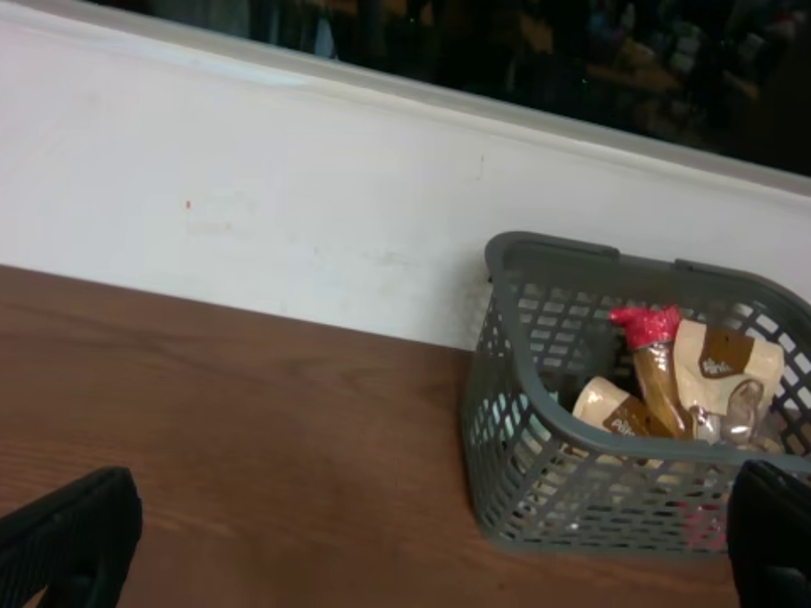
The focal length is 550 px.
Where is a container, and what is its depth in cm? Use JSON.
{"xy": [585, 490], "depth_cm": 52.1}
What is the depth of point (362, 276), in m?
0.80
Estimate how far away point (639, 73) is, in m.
0.67
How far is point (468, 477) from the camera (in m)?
0.70
